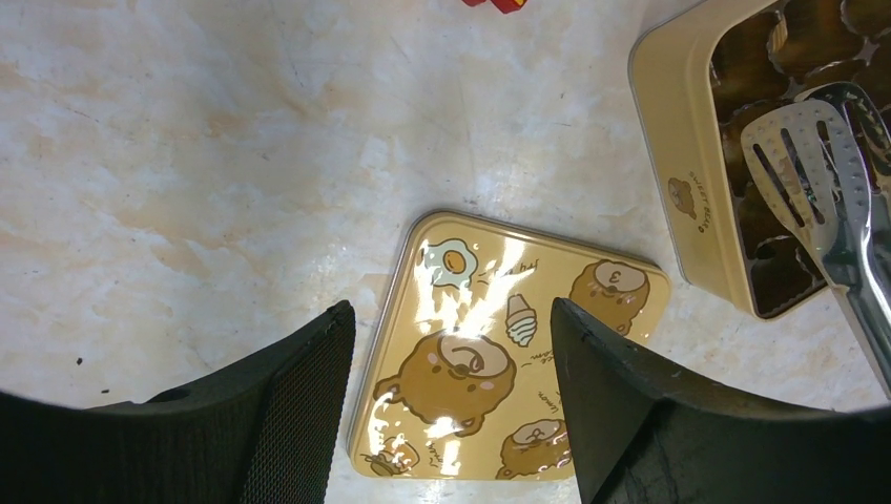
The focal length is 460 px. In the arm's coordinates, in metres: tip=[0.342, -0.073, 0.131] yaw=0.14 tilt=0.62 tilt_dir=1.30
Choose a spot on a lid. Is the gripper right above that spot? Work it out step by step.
Lid: pixel (459, 412)
Spot straight below the gripper: (397, 226)
Error right in the image ≈ 0.035 m
Error up in the image ≈ -0.125 m
Image right, in the arm's axes = (cos(yaw), sin(yaw)) = (cos(0.14), sin(0.14)) = (0.990, 0.140)
Image up, in the arm's axes = (-sin(yaw), cos(yaw)) = (-0.140, 0.990)
Move = error right × image right + error up × image up = 0.035 × (0.990, 0.140) + (-0.125) × (-0.140, 0.990) = (0.052, -0.119) m
Goal = tip + move = (0.342, -0.073) + (0.052, -0.119) = (0.394, -0.192) m
Length of the move = √(0.052² + (-0.119)²) = 0.130 m
Lined up (within 0.02 m)? 0.130 ≥ 0.02, so no
